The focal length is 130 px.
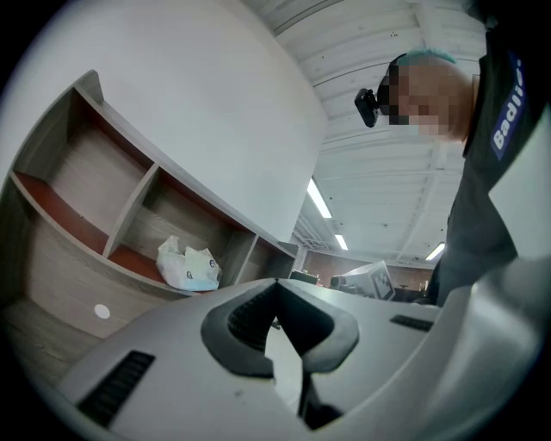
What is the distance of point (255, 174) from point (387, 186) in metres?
2.296

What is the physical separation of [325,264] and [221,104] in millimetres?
6102

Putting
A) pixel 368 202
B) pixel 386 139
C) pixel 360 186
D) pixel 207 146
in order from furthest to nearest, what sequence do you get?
pixel 368 202
pixel 360 186
pixel 386 139
pixel 207 146

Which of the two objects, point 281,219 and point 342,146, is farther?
point 342,146

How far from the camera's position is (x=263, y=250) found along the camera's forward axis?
1.948 ft

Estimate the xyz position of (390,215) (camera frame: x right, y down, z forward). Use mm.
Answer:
(2475, -79, 2276)

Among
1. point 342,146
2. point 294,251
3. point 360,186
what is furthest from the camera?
point 360,186

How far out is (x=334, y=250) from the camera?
5.184m

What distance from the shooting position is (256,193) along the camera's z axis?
56.0cm

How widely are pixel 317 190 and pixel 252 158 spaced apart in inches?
65.44

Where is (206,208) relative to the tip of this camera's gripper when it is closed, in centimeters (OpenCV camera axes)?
(-21.0, -8.7, 24.1)

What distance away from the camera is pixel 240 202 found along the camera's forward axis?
1.638 feet

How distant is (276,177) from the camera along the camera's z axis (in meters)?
0.651

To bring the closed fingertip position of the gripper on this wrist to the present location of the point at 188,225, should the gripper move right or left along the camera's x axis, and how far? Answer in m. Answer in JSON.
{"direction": "left", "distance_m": 0.276}

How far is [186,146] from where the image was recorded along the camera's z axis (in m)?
0.330

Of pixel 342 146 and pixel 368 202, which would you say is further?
pixel 368 202

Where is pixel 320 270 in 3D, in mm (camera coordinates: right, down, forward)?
(1993, 2294, 5389)

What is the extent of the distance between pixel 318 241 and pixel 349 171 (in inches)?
156.63

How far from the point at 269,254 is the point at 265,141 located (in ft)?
1.810

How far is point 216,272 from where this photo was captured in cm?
33.2

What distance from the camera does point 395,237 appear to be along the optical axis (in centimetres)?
284.9

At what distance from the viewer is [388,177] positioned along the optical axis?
157.4 cm

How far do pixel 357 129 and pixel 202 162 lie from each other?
68.83 inches

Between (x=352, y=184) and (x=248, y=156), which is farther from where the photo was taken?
(x=352, y=184)

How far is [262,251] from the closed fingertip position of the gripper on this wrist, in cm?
49.3

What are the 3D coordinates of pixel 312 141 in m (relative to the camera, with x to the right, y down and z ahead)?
(0.308, -0.647, 0.966)

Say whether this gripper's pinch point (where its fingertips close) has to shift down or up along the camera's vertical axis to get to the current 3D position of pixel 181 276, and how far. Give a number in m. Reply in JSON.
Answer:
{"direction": "down", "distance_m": 0.063}
